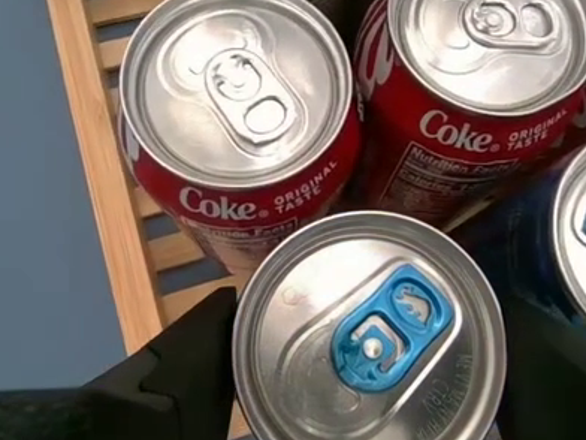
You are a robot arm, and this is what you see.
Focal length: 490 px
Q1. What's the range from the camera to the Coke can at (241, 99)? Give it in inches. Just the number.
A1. 4.5

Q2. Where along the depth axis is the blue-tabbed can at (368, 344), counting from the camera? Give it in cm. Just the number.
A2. 8.2

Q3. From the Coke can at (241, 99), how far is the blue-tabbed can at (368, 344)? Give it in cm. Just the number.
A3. 6.4

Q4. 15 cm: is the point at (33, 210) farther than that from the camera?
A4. yes

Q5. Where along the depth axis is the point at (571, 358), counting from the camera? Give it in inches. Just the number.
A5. 2.7

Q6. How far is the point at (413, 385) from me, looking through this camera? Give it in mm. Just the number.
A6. 81

